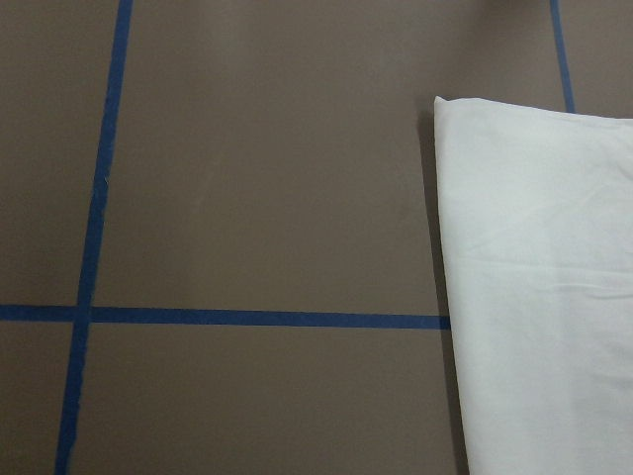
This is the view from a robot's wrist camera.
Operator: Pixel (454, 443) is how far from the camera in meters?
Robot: About 0.323 m.
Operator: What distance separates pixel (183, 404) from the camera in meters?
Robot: About 0.291 m.
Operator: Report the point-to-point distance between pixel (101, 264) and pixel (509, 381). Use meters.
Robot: About 0.300 m.
